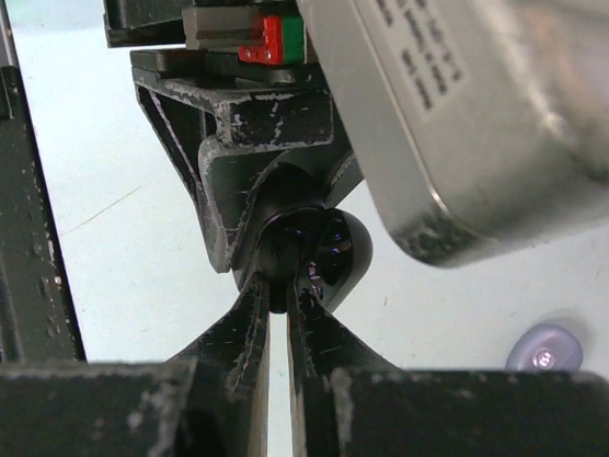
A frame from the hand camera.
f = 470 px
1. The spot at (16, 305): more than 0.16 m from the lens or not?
Yes
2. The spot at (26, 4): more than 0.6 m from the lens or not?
No
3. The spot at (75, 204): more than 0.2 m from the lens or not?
Yes
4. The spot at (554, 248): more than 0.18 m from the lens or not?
Yes
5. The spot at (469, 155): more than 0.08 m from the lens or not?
No
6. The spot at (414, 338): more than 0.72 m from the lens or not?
No
